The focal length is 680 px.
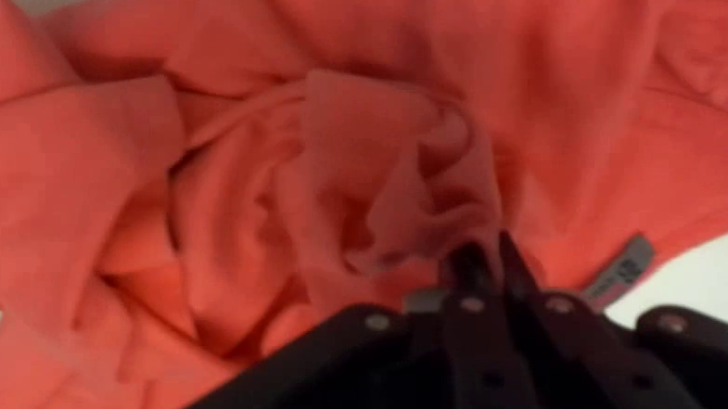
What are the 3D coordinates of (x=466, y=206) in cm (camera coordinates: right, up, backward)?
(2.6, 0.0, -17.2)

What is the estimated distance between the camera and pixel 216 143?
0.235 meters

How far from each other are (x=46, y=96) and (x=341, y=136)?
95 millimetres

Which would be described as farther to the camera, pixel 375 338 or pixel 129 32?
pixel 129 32

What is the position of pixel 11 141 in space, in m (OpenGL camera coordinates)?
(-0.113, 0.020, -0.216)

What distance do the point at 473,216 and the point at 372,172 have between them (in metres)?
0.044

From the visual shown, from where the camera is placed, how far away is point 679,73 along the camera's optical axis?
0.232m

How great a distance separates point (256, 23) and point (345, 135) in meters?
0.055

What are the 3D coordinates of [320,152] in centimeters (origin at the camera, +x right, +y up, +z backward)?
(-1.3, 1.6, -20.8)

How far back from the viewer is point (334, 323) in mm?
120

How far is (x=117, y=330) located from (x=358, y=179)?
0.358 ft

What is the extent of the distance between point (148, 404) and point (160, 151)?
0.114 metres

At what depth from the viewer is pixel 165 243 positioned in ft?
0.784

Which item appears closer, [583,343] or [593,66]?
[583,343]

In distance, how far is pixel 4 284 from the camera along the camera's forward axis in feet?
0.741

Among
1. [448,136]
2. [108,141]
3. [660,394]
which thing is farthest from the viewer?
[108,141]

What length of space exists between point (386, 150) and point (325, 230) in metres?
0.030

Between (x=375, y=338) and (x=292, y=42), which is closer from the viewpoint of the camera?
(x=375, y=338)

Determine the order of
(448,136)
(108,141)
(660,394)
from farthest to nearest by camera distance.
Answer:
1. (108,141)
2. (448,136)
3. (660,394)

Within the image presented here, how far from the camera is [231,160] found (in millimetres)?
235

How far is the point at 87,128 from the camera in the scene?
0.214 meters

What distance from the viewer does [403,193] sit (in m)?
0.179

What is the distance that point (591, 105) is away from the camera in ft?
0.686
